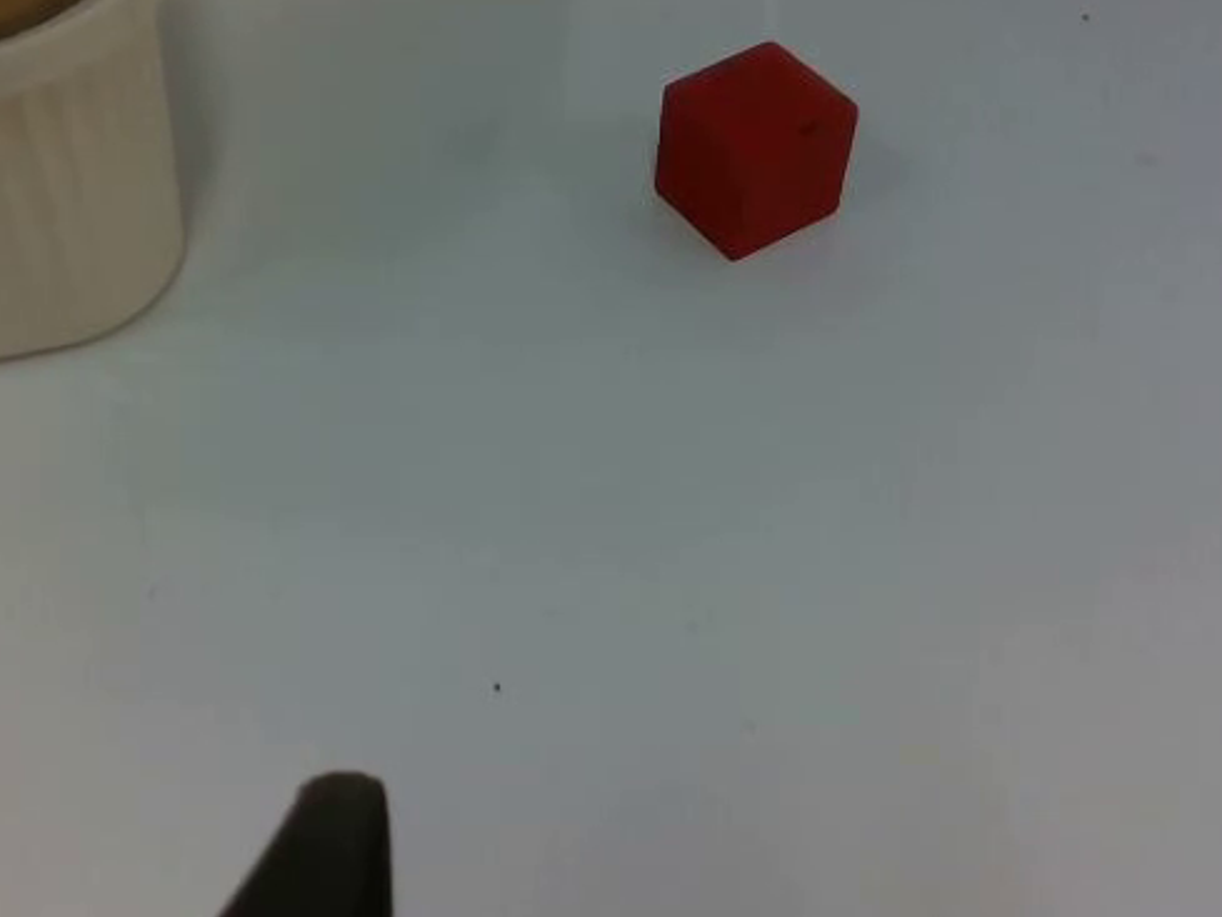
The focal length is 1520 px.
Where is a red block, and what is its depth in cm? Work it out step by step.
Location: (755, 131)
Endpoints: (659, 193), (851, 101)
Span in the image = √((851 - 659)² + (193 - 101)²) = 213 px
Physical span ≈ 7.9 cm
Distance from the camera = focal length · physical span / span in the image = 1520 · 7.9 / 213 = 56.4 cm
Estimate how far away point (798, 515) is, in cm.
48.9
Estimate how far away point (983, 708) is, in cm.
44.0
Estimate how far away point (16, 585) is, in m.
0.482
